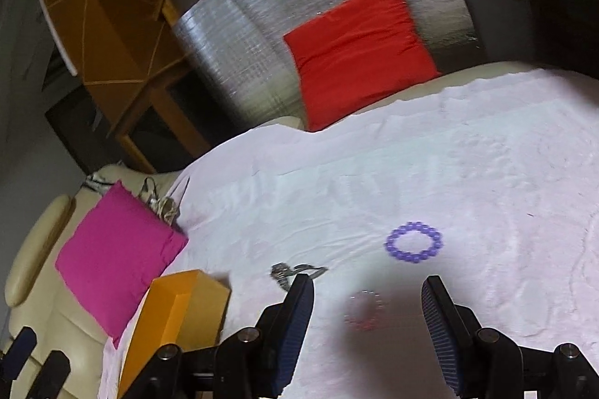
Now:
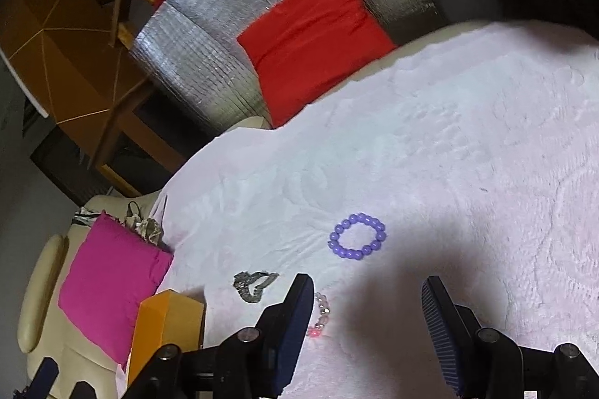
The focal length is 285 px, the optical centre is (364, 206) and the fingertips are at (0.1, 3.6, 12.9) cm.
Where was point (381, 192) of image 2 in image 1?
[436, 205]
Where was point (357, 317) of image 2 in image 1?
[409, 315]
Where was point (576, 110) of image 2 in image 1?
out of view
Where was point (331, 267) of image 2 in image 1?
[387, 267]
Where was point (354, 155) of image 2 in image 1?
[408, 169]
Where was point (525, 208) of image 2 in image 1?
[563, 233]
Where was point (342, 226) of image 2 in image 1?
[399, 232]
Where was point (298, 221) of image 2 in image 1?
[348, 222]
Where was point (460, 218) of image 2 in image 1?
[509, 236]
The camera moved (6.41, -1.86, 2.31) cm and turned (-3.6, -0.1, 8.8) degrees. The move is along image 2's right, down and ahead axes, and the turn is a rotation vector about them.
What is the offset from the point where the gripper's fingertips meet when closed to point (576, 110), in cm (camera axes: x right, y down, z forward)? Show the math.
Same point in image 1: out of view, so can't triangulate
Depth ≈ 21.3 cm
Right of the camera ≈ 21.1 cm
Down from the camera ≈ -9.5 cm
Offset = (right, down, depth) − fingertips = (21.1, -9.5, 21.3) − (0.1, 3.6, 12.9) = (21.0, -13.1, 8.4) cm
Between the fingers? no
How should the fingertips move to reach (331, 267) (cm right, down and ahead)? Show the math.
Same point in image 1: (387, 267)
Lens distortion: small
With the camera's turn undone = (387, 267) rotated by (3.6, 0.1, -8.8) degrees = (395, 244)
Shift in x = 395 − 331 = 64 px
Pixels from centre = 395 − 364 = 31 px
Depth = (focal length × move right − pixels from centre × move ahead) ÷ shift = (285 × 6.41 − 31 × 2.31) ÷ 64 = (1826.85 − 71.61) ÷ 64 = 1755.24 ÷ 64 = 27.4 cm
Right of the camera ≈ -3.3 cm
Down from the camera ≈ 6.0 cm
Offset = (right, down, depth) − fingertips = (-3.3, 6.0, 27.4) − (0.1, 3.6, 12.9) = (-3.4, 2.4, 14.5) cm
Between the fingers? no
